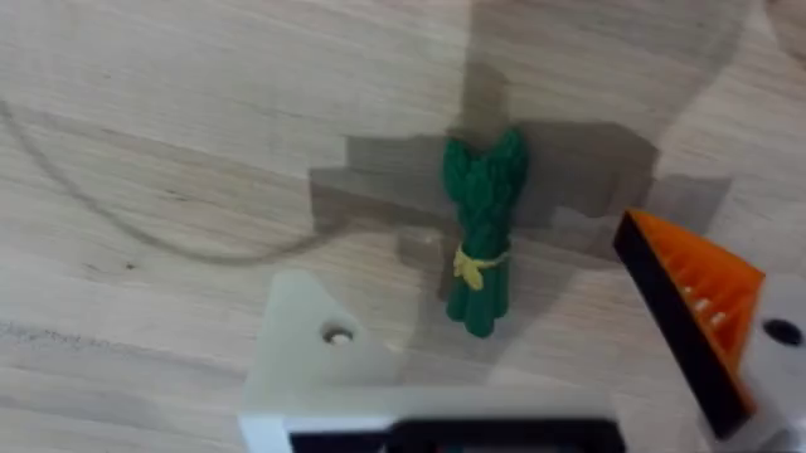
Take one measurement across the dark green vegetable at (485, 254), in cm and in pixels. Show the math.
True size ≈ 8.5 cm
Edges: (485, 150), (485, 336)
Size in the image = 336 − 150 = 186 px
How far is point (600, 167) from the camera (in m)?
0.194
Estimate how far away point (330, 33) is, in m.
0.169
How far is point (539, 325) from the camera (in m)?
0.236
